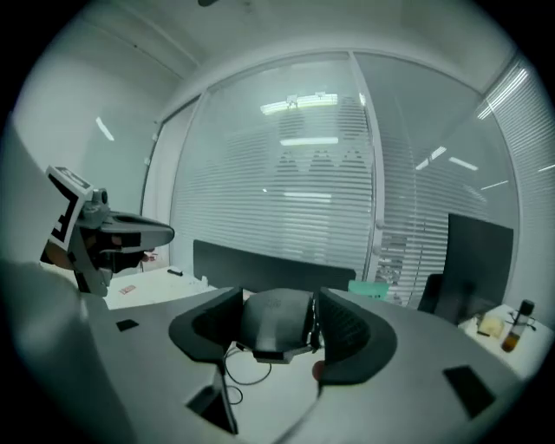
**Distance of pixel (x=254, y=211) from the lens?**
61.7 cm

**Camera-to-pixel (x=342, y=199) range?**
49.2 cm

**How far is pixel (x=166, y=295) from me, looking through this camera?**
46.3 cm

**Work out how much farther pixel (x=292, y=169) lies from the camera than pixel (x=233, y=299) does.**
48.0 cm

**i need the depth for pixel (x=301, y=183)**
55.0 cm

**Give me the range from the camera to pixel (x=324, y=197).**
51.5 cm

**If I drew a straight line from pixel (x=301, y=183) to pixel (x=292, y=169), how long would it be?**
7.9 cm

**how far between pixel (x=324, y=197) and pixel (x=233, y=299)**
50.8 cm

